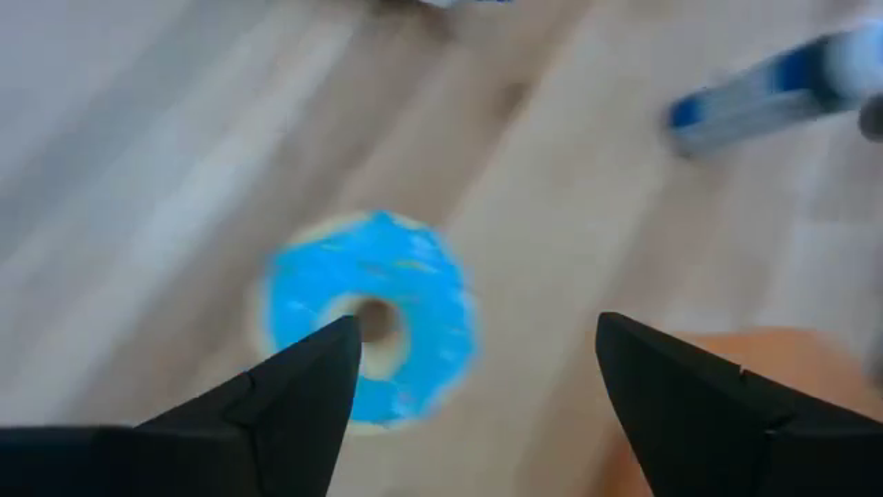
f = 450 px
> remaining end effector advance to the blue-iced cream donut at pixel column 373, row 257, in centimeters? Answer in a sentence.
Ignoring sideways offset, the blue-iced cream donut at pixel column 373, row 257 is ahead of the fingertips along the gripper's axis by 6.4 cm.
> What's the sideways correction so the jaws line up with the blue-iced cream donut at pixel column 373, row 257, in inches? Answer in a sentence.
In the left-right direction, the blue-iced cream donut at pixel column 373, row 257 is displaced from the claw by 1.5 in to the left.
